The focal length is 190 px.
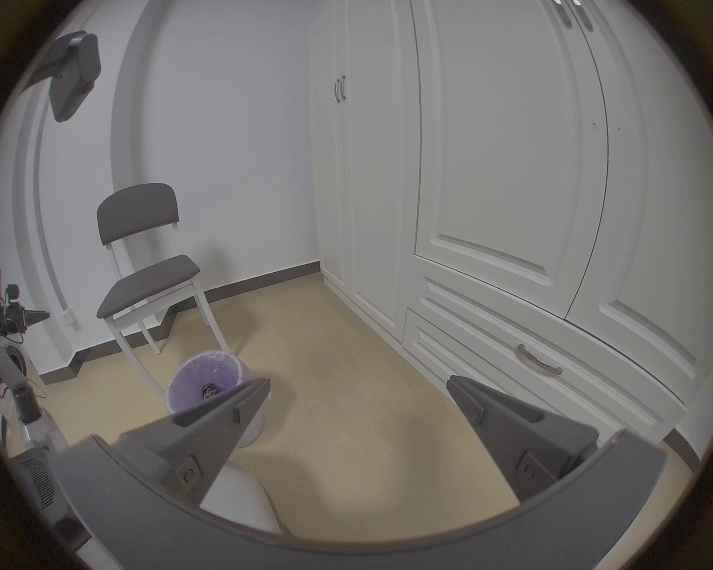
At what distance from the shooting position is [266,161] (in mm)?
984

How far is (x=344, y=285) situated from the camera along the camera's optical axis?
3.302ft

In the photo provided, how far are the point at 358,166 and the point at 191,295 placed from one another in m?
0.748

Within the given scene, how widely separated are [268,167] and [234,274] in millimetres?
726

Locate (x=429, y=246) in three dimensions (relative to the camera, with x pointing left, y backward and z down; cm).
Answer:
(-19.4, -48.0, -10.3)

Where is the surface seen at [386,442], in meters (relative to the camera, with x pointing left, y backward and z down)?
(-0.089, -0.461, 0.455)

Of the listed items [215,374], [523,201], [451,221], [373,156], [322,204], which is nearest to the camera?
[523,201]

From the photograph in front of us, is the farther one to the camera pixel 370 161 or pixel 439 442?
pixel 370 161

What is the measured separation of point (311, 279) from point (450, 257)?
111.3 centimetres

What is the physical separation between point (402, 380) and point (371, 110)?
36.90 inches

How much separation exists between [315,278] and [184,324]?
930mm

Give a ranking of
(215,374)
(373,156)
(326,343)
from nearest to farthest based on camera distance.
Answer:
(215,374) → (373,156) → (326,343)

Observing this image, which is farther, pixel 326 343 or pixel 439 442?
pixel 326 343

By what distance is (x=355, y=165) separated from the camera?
2.101 feet

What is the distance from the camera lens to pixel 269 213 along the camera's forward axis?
1.133 metres

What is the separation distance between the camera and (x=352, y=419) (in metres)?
0.529

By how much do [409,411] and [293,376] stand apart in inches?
17.15

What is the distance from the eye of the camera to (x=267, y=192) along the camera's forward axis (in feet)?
3.518

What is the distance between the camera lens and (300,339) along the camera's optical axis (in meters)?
0.850

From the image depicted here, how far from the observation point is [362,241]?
2.468 feet

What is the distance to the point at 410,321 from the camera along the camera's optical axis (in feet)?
2.027

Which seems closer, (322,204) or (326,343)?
(326,343)

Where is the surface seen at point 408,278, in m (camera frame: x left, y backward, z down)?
(-0.161, -0.579, -0.025)
